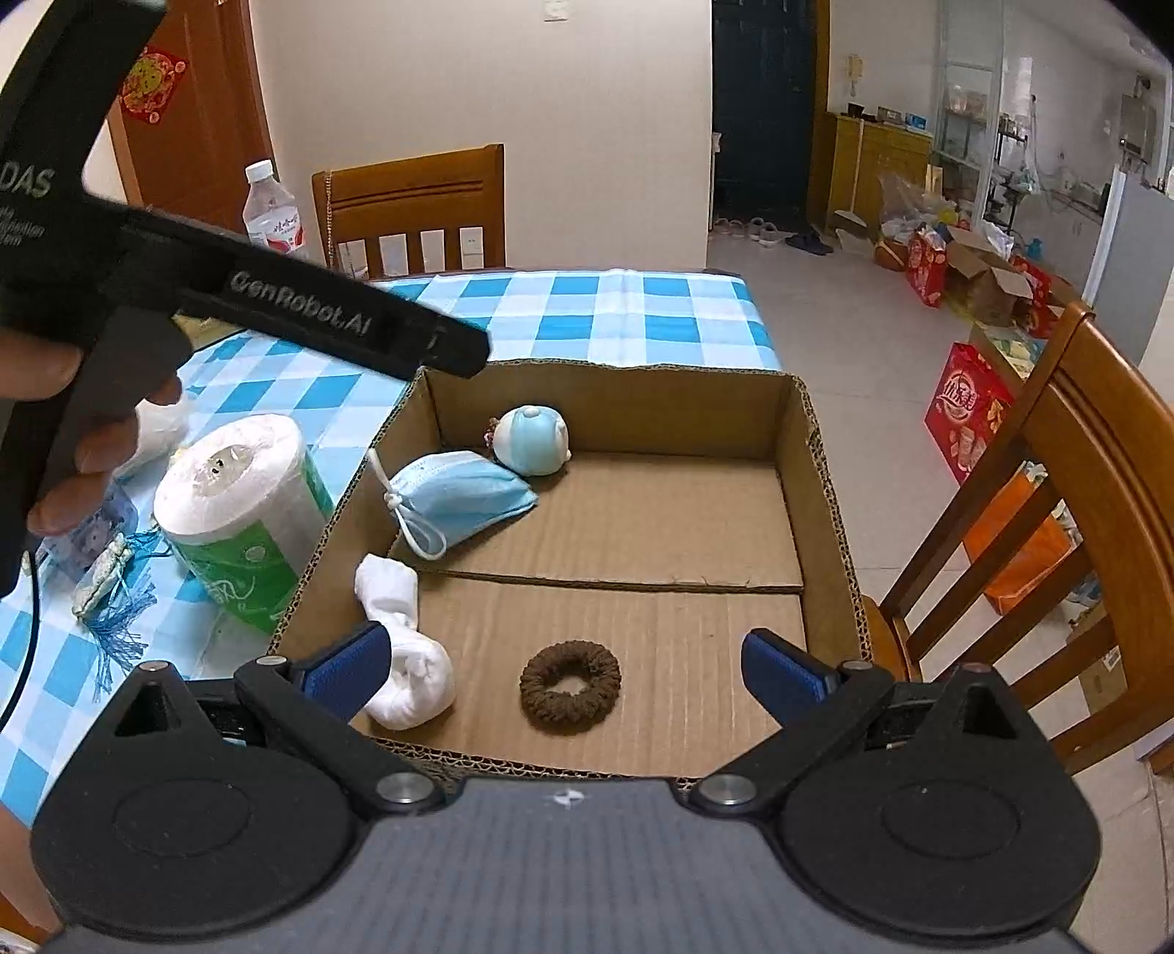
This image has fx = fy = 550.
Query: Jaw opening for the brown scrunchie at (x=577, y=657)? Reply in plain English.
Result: It's about 46 millimeters across.
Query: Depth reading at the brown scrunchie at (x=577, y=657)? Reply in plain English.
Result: 251 millimeters from the camera.
